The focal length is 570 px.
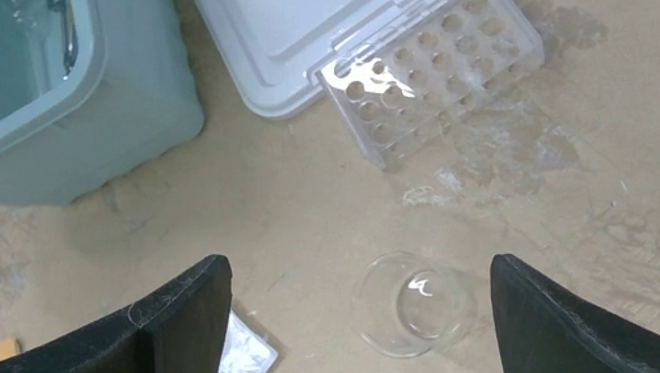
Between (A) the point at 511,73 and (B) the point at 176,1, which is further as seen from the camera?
(B) the point at 176,1

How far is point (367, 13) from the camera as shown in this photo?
1.357 ft

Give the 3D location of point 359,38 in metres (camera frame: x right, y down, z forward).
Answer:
(0.022, -0.106, 0.414)

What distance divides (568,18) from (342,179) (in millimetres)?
187

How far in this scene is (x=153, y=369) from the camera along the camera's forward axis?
0.096 m

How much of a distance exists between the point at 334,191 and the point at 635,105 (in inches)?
8.11

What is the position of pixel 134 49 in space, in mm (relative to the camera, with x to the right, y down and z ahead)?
(-128, -90, 384)

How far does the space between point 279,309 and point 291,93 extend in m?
0.158

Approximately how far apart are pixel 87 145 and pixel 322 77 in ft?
0.559

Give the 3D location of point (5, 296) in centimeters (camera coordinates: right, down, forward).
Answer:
(-28.9, 9.9, 52.1)

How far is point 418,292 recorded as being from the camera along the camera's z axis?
37.3 centimetres

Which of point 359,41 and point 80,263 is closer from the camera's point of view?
point 359,41

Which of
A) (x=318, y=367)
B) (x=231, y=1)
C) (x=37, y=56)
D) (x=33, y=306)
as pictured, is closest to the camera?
(x=318, y=367)

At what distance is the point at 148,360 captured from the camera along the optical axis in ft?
0.310

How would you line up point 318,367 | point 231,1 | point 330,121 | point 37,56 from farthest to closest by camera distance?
point 37,56 → point 231,1 → point 330,121 → point 318,367

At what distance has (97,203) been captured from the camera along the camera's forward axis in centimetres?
49.9

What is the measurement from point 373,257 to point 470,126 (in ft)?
0.363

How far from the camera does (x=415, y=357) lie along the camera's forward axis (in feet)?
1.197

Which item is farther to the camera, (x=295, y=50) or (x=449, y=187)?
(x=295, y=50)

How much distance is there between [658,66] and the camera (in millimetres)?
341

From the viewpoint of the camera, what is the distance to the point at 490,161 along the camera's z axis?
14.60 inches

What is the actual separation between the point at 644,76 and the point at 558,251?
122mm

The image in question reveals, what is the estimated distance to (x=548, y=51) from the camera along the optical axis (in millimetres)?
370
